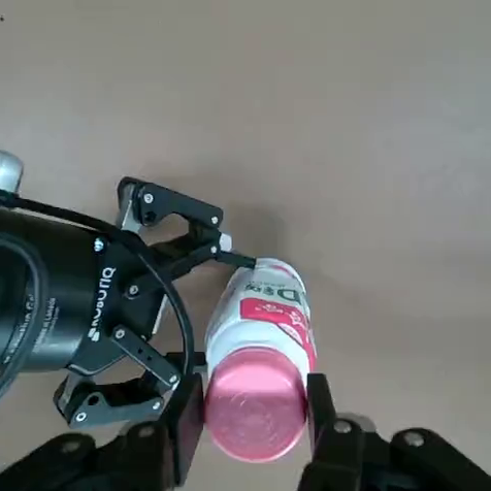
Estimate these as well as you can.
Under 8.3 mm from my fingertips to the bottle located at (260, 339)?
No
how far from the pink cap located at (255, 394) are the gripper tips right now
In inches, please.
0.5
